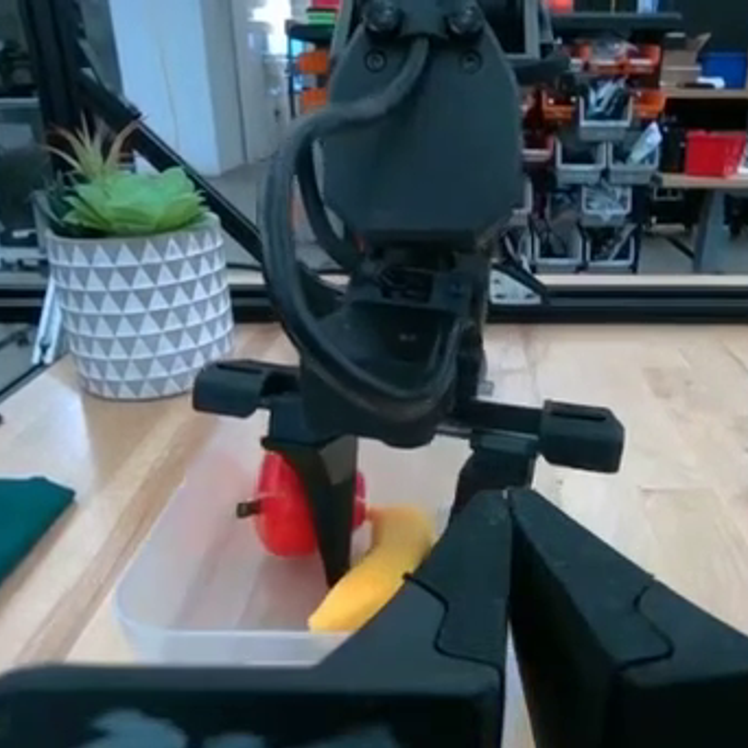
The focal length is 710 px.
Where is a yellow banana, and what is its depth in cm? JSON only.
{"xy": [403, 532], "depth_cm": 34.4}
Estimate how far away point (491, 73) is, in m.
0.21
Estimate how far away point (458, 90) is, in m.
0.21
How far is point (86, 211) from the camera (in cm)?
51.2
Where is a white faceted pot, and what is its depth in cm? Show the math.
Location: (141, 294)
Edges: (63, 320), (228, 299)
Apparent size = sqrt((228 - 63)**2 + (320 - 299)**2) = 166 px
True size ~ 12.5 cm
Depth = focal length * true size / apparent size = 710 * 12.5 / 166 = 53.5 cm
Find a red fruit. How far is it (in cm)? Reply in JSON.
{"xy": [283, 504], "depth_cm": 35.4}
